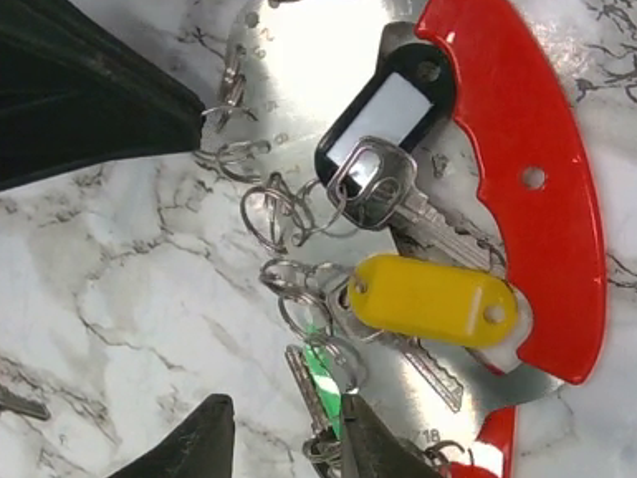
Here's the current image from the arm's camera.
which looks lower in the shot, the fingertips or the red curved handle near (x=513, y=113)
In the shot, the fingertips appear lower than the red curved handle near (x=513, y=113).

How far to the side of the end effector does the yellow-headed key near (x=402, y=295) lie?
Probably 3 centimetres right.

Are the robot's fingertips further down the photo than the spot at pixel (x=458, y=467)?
No.

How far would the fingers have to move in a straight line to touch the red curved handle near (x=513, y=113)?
Looks like 10 centimetres.

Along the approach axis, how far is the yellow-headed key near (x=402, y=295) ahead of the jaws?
I'd say 5 centimetres.

